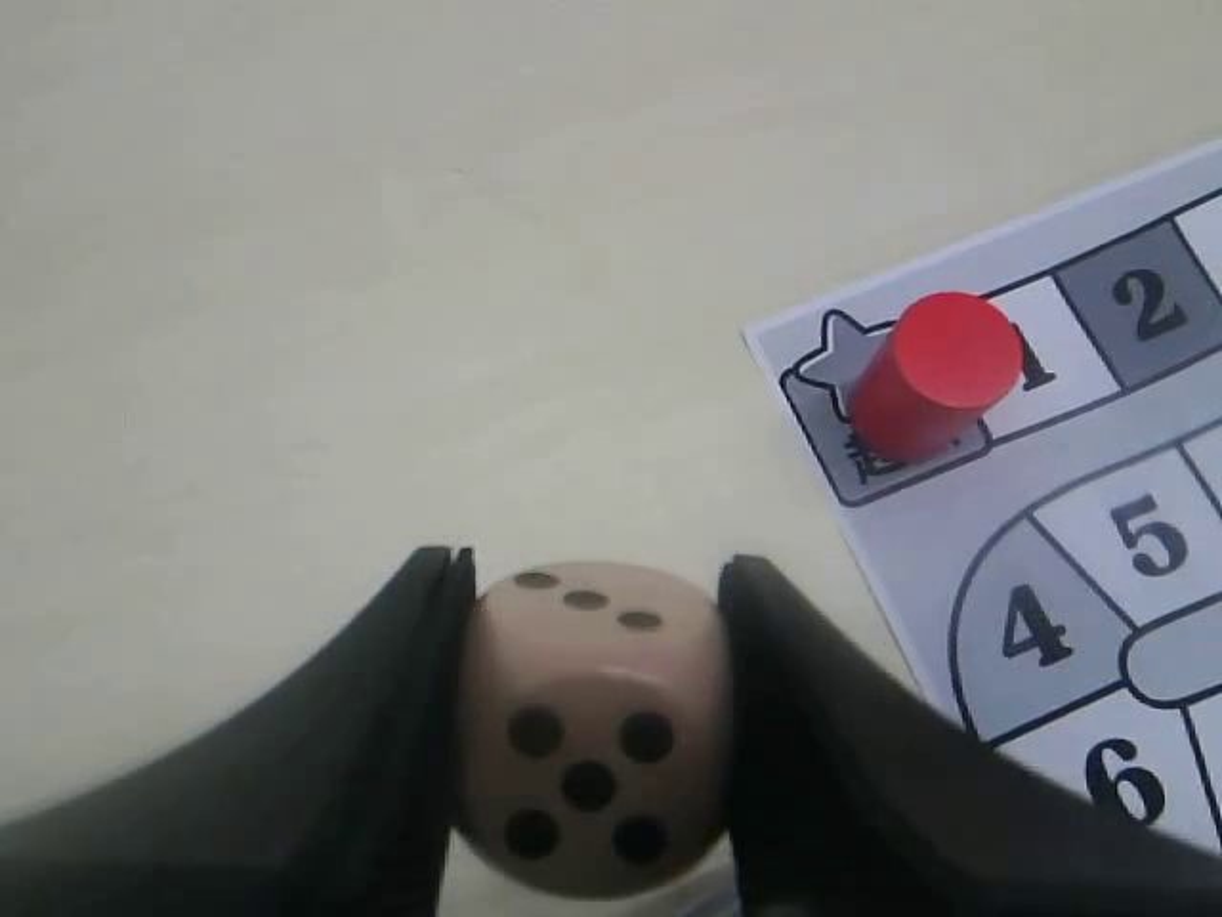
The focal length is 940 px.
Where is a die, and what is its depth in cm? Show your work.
Pixel: (592, 734)
Endpoints: (459, 730), (726, 730)
Span in the image = 726 − 459 = 267 px
True span ≈ 2.9 cm
Distance = focal length × true span / span in the image = 940 × 2.9 / 267 = 10.2 cm
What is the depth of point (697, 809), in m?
0.102
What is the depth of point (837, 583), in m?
0.286
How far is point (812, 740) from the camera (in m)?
0.079
